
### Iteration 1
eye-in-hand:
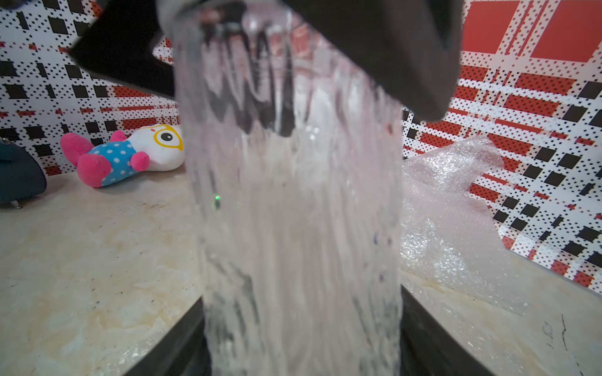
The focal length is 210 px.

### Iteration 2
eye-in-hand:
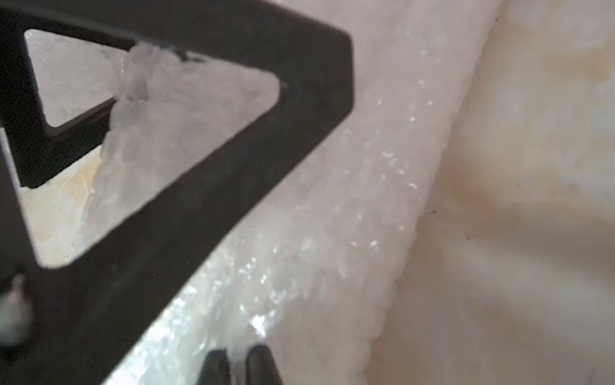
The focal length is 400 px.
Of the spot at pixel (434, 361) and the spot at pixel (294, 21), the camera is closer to the spot at pixel (294, 21).
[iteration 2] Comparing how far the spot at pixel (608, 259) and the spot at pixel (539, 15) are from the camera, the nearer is the spot at pixel (608, 259).
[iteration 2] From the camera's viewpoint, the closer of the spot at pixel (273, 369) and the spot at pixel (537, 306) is the spot at pixel (273, 369).
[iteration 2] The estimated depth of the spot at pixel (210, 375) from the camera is 84 mm.
